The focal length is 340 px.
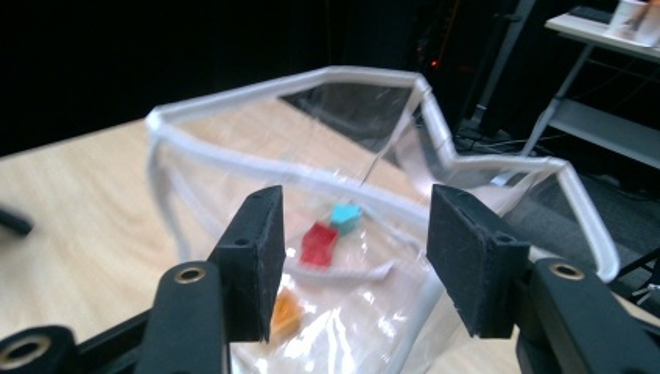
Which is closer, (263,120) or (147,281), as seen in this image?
(147,281)

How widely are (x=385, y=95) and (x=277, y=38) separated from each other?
4.902ft

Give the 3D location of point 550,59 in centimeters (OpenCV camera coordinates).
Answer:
(111.4, -64.1, 169.4)

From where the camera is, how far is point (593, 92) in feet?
5.356

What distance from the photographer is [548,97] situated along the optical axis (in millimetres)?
1764

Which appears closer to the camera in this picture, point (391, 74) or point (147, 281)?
point (391, 74)

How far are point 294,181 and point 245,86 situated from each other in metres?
1.607

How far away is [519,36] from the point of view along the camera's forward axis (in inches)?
69.11

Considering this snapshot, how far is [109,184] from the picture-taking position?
1.432ft

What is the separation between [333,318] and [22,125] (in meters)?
1.293

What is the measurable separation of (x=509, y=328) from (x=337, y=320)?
0.275 meters

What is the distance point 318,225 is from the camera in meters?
0.393

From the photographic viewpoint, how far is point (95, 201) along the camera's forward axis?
410 millimetres

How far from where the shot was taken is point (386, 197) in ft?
0.550

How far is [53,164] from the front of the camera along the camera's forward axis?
452 millimetres

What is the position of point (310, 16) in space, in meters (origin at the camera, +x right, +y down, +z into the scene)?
(-0.085, -0.765, 1.512)

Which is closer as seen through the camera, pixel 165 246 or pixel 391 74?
pixel 391 74
